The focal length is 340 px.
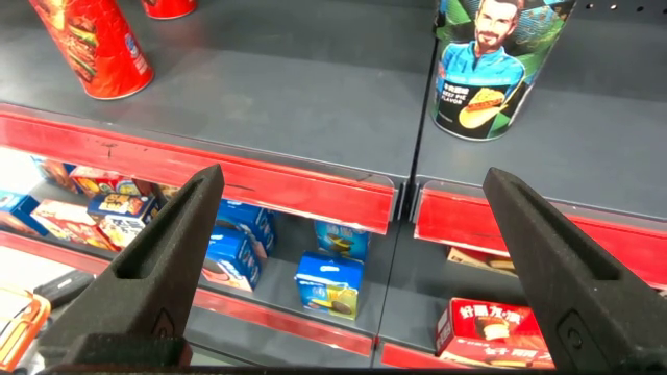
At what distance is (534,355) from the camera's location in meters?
0.472

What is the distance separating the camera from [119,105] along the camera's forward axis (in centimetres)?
32.9

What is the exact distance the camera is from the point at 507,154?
26.9 centimetres

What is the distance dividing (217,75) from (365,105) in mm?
160

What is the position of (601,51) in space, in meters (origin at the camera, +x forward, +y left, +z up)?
(0.353, -0.282, 0.141)

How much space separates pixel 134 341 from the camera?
0.196ft

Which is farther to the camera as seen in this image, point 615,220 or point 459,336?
point 459,336

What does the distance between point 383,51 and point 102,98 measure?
0.953 feet

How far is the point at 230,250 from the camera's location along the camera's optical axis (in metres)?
0.547

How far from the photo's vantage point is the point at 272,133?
295 millimetres

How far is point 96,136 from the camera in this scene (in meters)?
0.312

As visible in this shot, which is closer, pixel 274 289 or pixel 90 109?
pixel 90 109

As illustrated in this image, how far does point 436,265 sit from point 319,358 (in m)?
0.281

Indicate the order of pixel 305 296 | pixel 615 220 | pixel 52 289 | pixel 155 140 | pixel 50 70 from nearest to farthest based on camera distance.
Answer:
pixel 615 220, pixel 155 140, pixel 50 70, pixel 305 296, pixel 52 289

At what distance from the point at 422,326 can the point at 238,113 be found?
0.482 m

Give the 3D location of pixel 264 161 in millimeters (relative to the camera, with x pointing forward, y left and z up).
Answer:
(285, 56, 21)

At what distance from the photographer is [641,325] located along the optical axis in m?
0.065

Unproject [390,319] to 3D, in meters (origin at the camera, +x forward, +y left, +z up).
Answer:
(0.600, -0.103, -0.234)

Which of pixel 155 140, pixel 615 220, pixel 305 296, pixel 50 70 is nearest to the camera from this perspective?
pixel 615 220

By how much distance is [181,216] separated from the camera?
0.092 metres

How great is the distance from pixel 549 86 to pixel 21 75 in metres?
0.548

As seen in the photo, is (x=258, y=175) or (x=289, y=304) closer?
(x=258, y=175)

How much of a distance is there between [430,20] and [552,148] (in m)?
0.231
